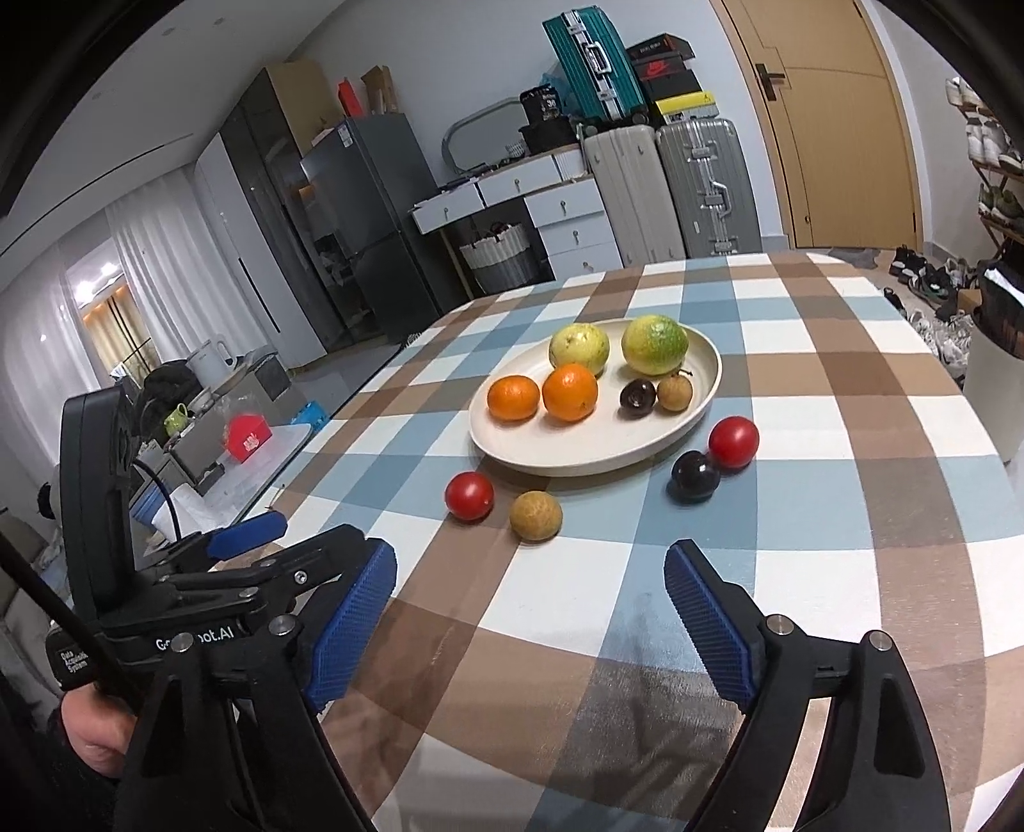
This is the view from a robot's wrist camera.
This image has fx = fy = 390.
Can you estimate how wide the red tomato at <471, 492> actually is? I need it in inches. 1.2 inches
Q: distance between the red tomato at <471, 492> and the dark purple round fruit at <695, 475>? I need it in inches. 5.2 inches
